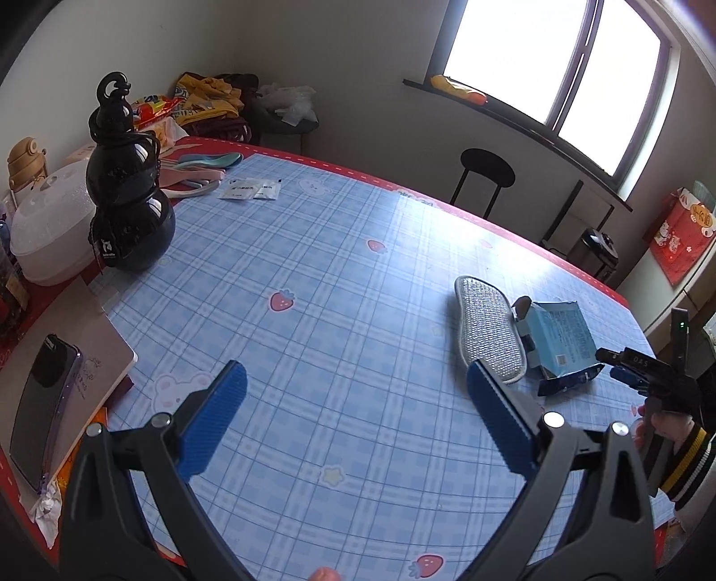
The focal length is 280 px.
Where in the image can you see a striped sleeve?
(682, 465)

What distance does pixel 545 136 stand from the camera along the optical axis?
104.3 centimetres

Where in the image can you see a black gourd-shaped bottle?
(127, 196)

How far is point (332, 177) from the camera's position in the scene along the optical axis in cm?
50.7

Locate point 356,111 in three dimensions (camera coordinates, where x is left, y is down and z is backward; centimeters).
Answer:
(0.5, -77.5, -103.3)

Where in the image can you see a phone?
(42, 402)

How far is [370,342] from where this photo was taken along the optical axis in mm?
277

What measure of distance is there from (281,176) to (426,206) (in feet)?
0.930

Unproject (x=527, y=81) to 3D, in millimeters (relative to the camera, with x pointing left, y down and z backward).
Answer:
(-847, -1033, -882)

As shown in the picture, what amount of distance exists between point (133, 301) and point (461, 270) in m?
0.442

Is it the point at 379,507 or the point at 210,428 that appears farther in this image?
the point at 379,507

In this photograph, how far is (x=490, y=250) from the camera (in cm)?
46.1

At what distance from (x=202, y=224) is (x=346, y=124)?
39.25 inches

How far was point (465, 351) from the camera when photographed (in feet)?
0.897

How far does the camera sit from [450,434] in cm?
22.2

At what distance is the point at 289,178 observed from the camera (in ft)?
1.545

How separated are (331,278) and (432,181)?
3.661ft

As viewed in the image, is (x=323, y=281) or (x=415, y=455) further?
(x=323, y=281)

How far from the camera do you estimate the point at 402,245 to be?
40.3cm

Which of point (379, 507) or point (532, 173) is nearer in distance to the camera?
point (379, 507)
